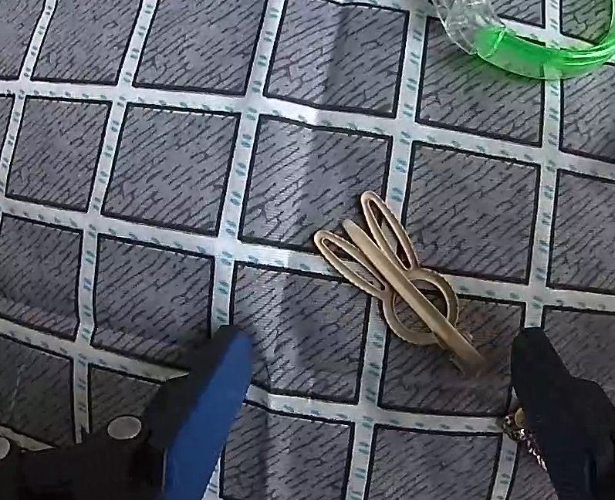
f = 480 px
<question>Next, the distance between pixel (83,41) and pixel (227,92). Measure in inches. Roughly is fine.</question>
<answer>I'd say 2in.</answer>
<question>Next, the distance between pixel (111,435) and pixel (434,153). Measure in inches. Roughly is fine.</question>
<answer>I'd say 4in.</answer>
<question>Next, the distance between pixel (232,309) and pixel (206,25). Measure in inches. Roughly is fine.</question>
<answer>I'd say 3in.</answer>
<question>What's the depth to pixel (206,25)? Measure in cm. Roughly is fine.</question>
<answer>12cm.</answer>
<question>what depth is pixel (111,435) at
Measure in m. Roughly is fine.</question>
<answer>0.07m or so.</answer>
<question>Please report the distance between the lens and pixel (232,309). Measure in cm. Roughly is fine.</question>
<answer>Somewhere near 12cm.</answer>
